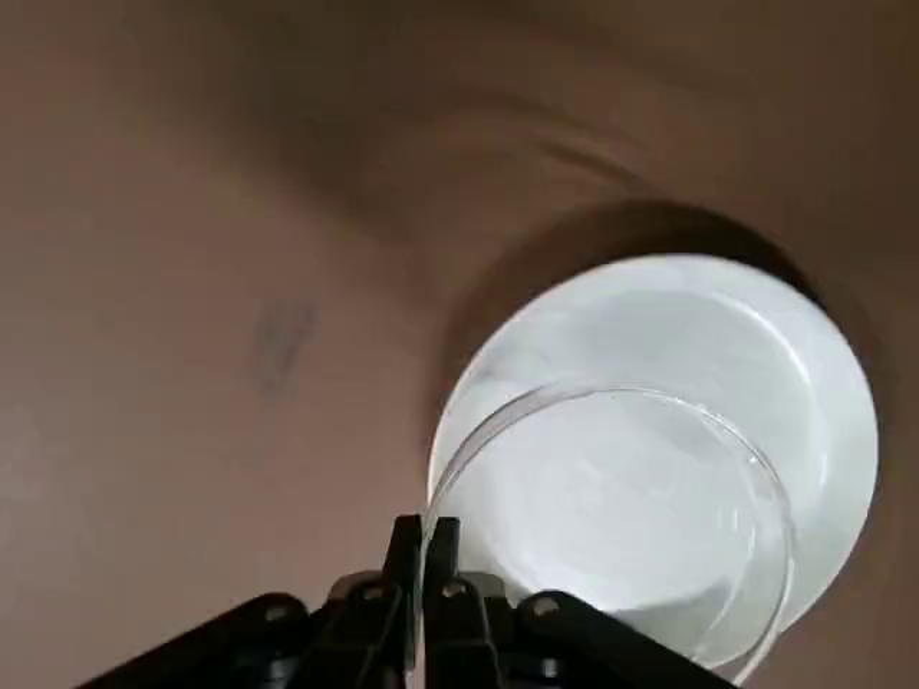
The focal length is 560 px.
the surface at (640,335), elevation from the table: 0.0 in
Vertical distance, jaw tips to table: 3.1 in
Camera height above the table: 8.6 in
